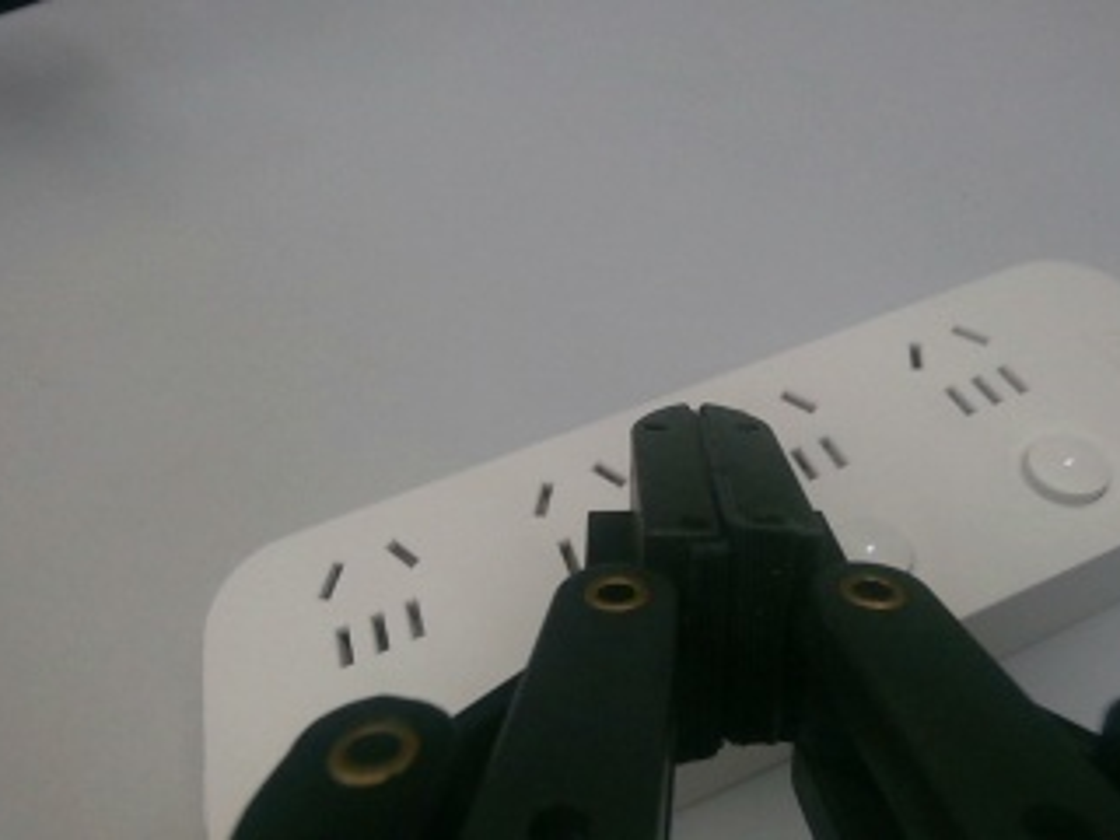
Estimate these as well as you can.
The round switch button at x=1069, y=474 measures 1.5 centimetres across.
